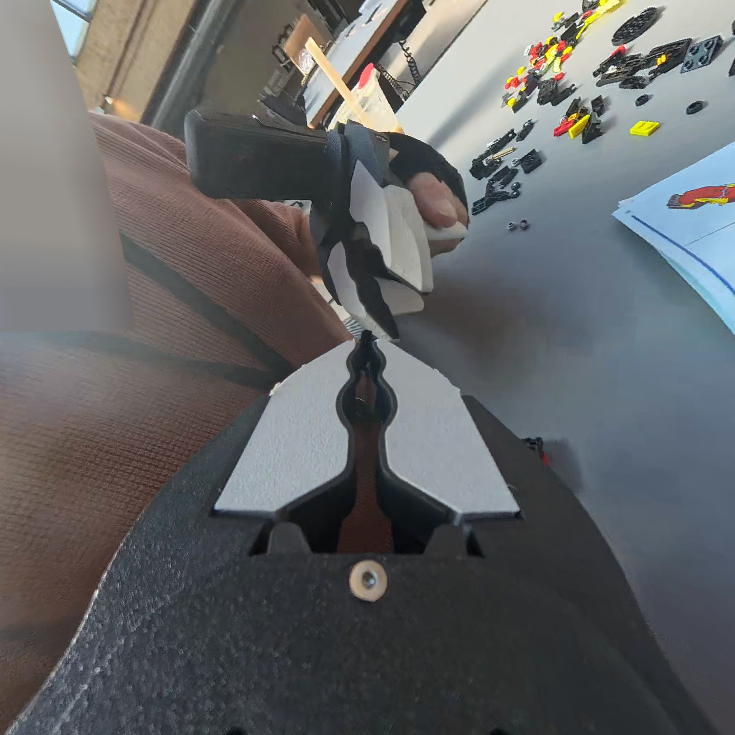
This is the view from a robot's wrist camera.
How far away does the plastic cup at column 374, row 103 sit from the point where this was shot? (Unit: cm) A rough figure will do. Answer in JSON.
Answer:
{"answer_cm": 43}
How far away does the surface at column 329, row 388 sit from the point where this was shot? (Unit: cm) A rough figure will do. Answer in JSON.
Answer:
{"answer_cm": 10}
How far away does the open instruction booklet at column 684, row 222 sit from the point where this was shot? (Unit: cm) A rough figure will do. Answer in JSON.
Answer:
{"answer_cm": 17}
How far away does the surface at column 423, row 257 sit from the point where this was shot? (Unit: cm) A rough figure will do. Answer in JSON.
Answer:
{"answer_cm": 14}
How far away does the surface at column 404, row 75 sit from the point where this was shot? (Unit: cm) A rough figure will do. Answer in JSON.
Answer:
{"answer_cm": 327}
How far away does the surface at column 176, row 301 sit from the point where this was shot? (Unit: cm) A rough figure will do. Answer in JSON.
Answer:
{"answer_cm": 22}
